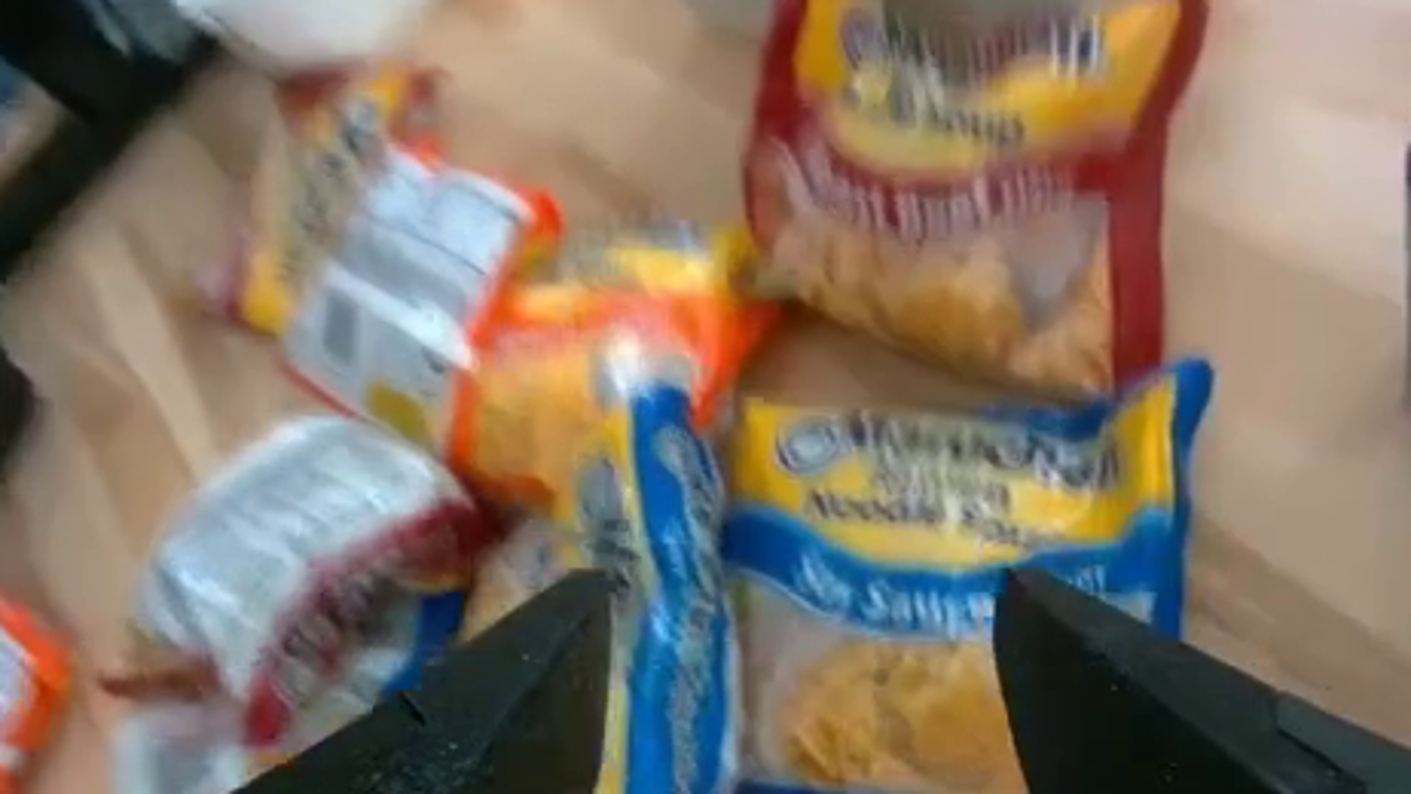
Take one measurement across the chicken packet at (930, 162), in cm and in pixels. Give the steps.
Physical size ≈ 11.4 cm
Endpoints: (752, 139), (1158, 192)
Size in pixels = √((1158 - 752)² + (192 - 139)²) = 409 px
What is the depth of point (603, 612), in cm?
9.9
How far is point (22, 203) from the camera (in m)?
0.571
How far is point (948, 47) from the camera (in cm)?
25.2
